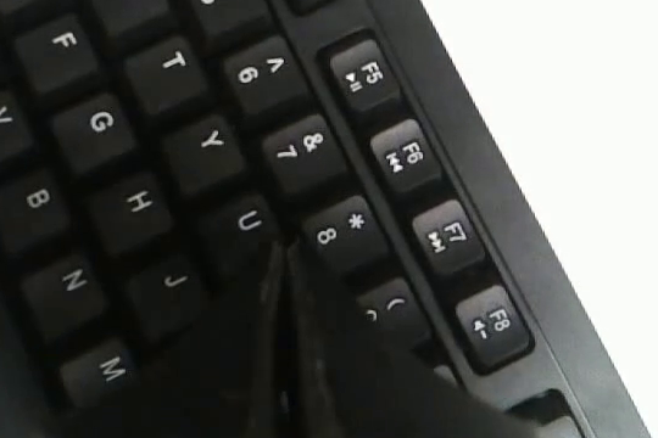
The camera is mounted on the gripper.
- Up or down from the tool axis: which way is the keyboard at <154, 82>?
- up
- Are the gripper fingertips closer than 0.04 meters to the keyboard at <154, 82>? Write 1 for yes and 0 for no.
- 0
